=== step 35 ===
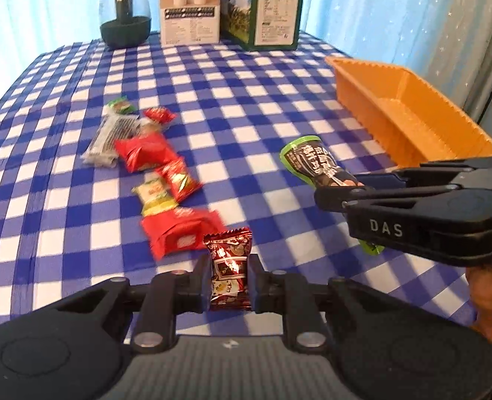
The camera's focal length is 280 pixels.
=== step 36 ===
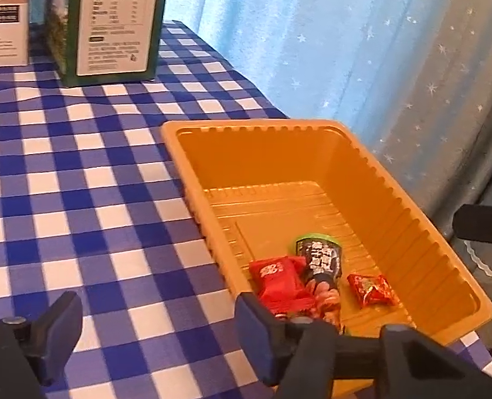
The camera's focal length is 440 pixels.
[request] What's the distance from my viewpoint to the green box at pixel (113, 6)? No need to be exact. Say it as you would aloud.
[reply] Nineteen inches
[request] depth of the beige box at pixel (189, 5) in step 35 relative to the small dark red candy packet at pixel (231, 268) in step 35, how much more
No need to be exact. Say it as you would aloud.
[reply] Thirteen inches
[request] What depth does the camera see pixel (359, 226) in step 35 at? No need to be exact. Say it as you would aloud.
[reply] Five inches
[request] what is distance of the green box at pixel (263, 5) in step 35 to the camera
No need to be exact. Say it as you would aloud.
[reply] Eighteen inches
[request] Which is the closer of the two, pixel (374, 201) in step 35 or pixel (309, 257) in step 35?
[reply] Pixel (374, 201) in step 35
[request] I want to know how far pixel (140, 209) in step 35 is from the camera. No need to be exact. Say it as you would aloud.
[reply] Ten inches
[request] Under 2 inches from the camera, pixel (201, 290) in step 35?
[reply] No
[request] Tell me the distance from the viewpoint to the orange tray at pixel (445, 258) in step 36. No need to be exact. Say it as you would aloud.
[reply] Fourteen inches
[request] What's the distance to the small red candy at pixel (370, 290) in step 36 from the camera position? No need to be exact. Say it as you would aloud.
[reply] Fifteen inches
